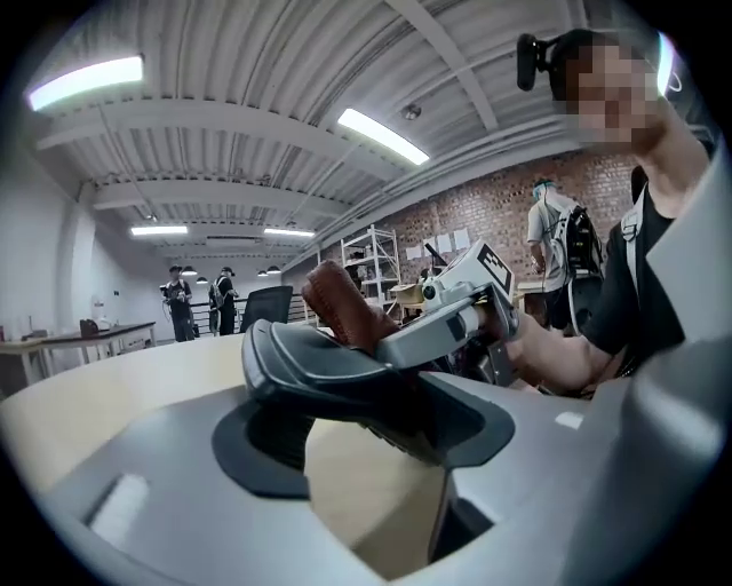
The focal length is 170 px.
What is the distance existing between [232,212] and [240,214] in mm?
211

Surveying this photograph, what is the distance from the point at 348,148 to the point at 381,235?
1529 millimetres

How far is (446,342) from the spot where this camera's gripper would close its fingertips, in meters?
0.062

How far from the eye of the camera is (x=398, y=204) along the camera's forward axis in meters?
3.094

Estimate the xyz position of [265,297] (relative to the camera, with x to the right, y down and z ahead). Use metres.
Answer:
(-0.745, 0.058, 1.210)

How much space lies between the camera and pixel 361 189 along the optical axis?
11.163ft

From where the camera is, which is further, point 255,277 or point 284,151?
point 255,277

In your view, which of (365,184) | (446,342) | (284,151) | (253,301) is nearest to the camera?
(446,342)

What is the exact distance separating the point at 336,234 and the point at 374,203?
5.664 feet

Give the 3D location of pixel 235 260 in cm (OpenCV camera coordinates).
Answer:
(-385.7, -87.1, 443.3)

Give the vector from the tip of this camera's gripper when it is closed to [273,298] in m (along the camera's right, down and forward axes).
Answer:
(-0.671, 0.012, 1.078)

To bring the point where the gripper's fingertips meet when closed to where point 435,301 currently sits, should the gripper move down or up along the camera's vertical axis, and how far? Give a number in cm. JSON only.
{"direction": "up", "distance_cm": 4.0}

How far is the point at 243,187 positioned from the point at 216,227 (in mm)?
1919

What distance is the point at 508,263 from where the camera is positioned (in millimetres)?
1885

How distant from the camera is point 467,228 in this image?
2.257 meters

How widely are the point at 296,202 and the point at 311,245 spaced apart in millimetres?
1808

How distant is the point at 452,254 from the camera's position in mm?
2486

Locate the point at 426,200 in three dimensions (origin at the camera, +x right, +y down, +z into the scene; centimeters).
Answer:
(108.3, -154.0, 270.3)

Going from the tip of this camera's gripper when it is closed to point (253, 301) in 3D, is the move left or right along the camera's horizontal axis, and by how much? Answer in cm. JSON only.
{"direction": "left", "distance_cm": 88.6}

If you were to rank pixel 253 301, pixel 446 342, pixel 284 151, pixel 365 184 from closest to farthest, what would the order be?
pixel 446 342, pixel 253 301, pixel 284 151, pixel 365 184

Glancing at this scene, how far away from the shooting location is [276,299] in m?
1.178

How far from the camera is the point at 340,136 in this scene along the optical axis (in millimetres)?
1935

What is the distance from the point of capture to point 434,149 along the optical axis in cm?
221.0

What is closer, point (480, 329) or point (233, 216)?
point (480, 329)

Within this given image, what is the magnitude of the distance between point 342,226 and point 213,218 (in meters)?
3.258

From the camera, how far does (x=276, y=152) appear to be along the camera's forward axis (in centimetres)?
200.7
